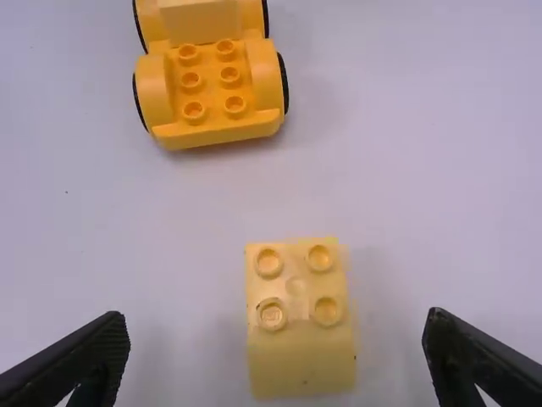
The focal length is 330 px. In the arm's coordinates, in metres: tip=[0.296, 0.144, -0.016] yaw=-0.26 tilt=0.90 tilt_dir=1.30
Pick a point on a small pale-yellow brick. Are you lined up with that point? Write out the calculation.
Small pale-yellow brick: pixel (301, 318)
Where the gripper would land, going straight down: (274, 329)
Offset right in the image ≈ 0.007 m
Offset up in the image ≈ 0.003 m
Image right, in the arm's axes = (cos(yaw), sin(yaw)) = (cos(-0.26), sin(-0.26)) = (0.966, -0.257)
Image up, in the arm's axes = (-sin(yaw), cos(yaw)) = (0.257, 0.966)
Move = offset right · image right + offset up · image up = 0.007 · (0.966, -0.257) + 0.003 · (0.257, 0.966) = (0.008, 0.001) m
Goal = tip + move = (0.296, 0.144) + (0.008, 0.001) = (0.304, 0.145) m
Length of the move = √(0.008² + 0.001²) = 0.008 m
Lined up (within 0.02 m)? 0.008 < 0.02, so yes
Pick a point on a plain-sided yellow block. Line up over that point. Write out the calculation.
Plain-sided yellow block: pixel (201, 19)
Where the gripper would land, going straight down: (274, 329)
Offset right in the image ≈ -0.030 m
Offset up in the image ≈ 0.119 m
Image right, in the arm's axes = (cos(yaw), sin(yaw)) = (cos(-0.26), sin(-0.26)) = (0.966, -0.257)
Image up, in the arm's axes = (-sin(yaw), cos(yaw)) = (0.257, 0.966)
Move = offset right · image right + offset up · image up = -0.030 · (0.966, -0.257) + 0.119 · (0.257, 0.966) = (0.002, 0.123) m
Goal = tip + move = (0.296, 0.144) + (0.002, 0.123) = (0.298, 0.267) m
Length of the move = √(0.002² + 0.123²) = 0.123 m
Lined up already (within 0.02 m)? 0.123 ≥ 0.02, so no
